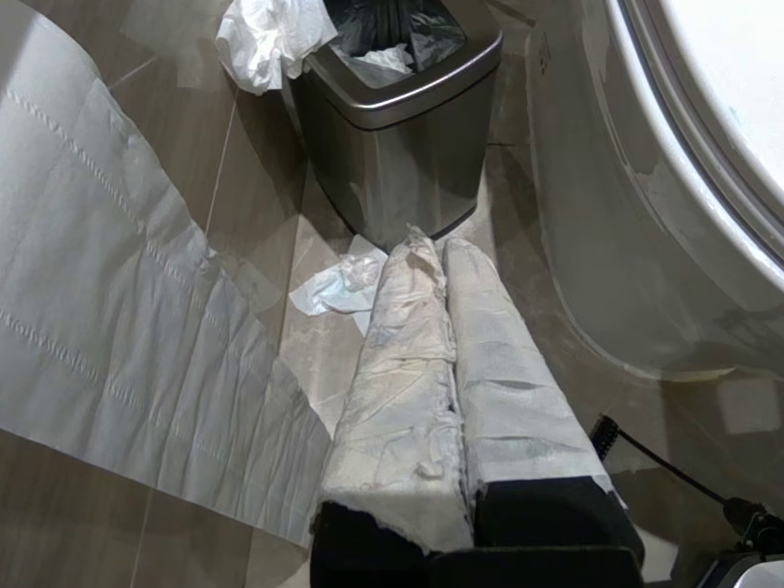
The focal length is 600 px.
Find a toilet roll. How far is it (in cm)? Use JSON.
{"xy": [8, 292], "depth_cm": 15.0}
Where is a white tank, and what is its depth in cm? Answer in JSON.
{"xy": [751, 69], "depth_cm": 32.6}
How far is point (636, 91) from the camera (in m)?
0.375
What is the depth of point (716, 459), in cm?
65.8
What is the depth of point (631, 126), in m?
0.384
